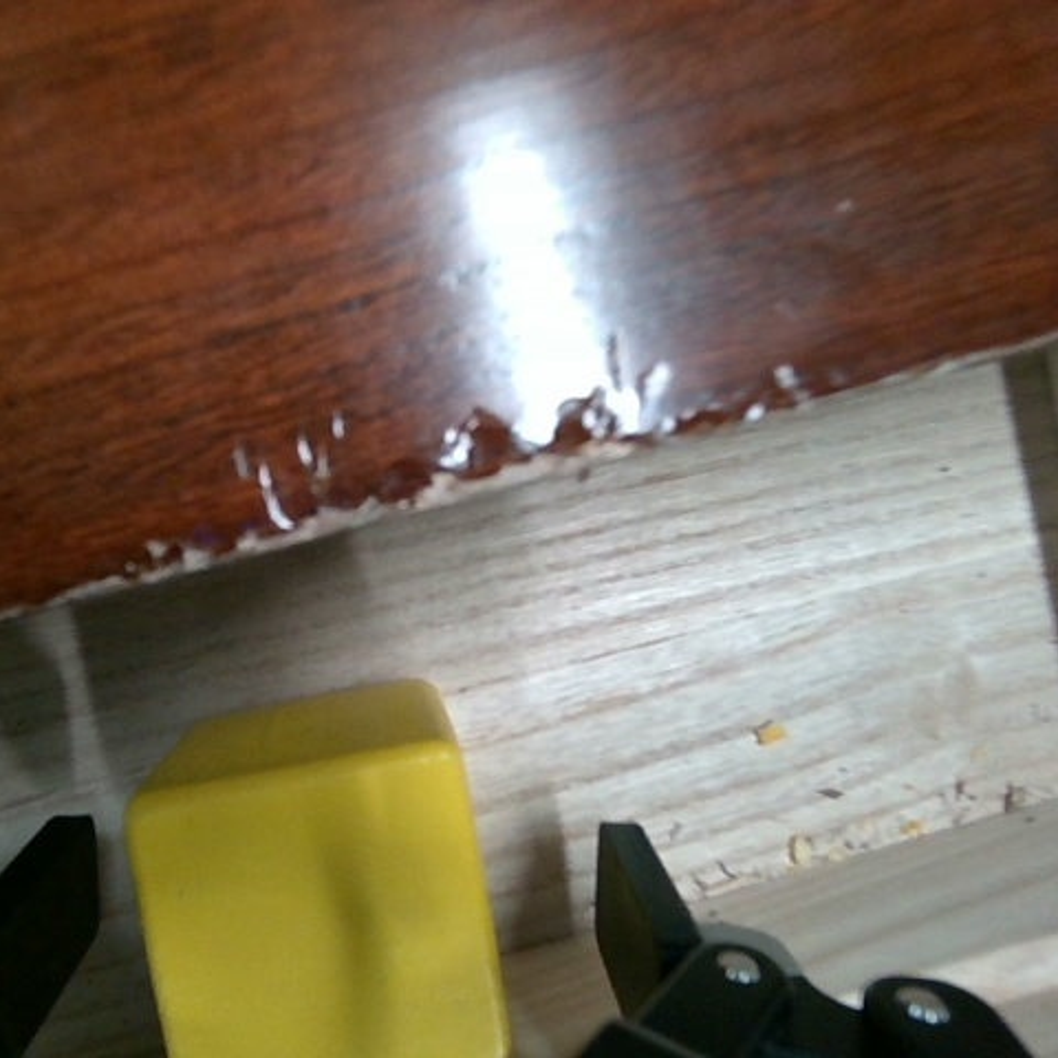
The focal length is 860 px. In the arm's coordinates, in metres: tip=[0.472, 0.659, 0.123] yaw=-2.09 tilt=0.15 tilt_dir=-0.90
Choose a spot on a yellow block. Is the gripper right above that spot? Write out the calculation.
Yellow block: at (309, 871)
Spot straight below the gripper: (355, 842)
Gap right in the picture ~ -0.006 m
Gap up in the picture ~ 0.010 m (measured in the arm's xy plane; from this camera angle, the point appears below the landing spot)
Picture right, in the arm's axes = (cos(yaw), sin(yaw)) = (cos(-2.09), sin(-2.09)) = (-0.496, -0.868)
Picture up, in the arm's axes = (-sin(yaw), cos(yaw)) = (0.868, -0.496)
Move = gap right * picture right + gap up * picture up = -0.006 * (-0.496, -0.868) + 0.010 * (0.868, -0.496) = (0.012, 0.000) m
New position = tip + move = (0.472, 0.659) + (0.012, 0.000) = (0.484, 0.659) m
Distance to move = sqrt(0.012**2 + 0.000**2) = 0.012 m
Lined up (within 0.02 m)? 0.012 < 0.02, so yes
